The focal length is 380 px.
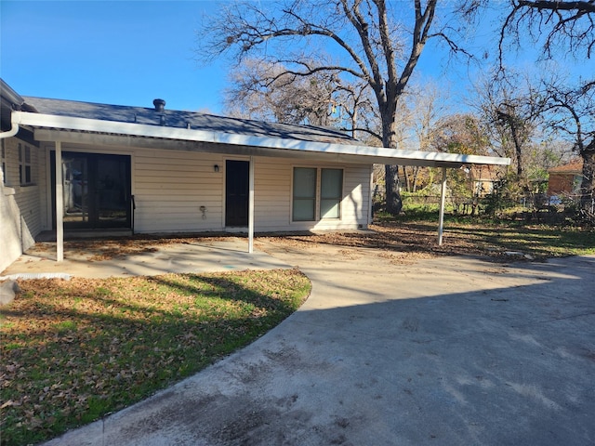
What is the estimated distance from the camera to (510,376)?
3186 millimetres

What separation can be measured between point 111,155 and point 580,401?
32.1 feet

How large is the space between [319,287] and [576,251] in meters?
7.88

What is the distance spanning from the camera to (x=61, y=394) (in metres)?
2.67

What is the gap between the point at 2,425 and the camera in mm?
2316

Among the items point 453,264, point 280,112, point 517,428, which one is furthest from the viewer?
point 280,112

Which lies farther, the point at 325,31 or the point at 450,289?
the point at 325,31

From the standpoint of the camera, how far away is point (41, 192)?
8.78m

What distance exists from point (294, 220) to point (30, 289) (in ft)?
24.9

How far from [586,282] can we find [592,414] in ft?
16.4

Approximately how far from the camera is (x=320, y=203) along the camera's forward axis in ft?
38.9

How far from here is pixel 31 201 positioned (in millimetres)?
7844

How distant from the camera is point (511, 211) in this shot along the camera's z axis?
640 inches

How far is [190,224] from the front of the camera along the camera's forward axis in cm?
1030

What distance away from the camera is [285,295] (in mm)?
5199

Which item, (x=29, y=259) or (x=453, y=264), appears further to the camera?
(x=453, y=264)

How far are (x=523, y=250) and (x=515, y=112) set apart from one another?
10.7m

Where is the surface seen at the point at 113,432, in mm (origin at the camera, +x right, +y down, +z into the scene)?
(-1109, 1267, 2318)

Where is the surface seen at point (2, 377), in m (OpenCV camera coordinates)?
(-2.18, 1.14, 2.83)

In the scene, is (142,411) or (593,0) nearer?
(142,411)

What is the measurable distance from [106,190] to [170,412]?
8.21 m

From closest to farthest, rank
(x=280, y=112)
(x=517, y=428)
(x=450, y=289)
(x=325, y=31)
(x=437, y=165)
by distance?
(x=517, y=428) < (x=450, y=289) < (x=437, y=165) < (x=325, y=31) < (x=280, y=112)

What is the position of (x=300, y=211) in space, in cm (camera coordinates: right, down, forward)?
(10, -35, 1166)
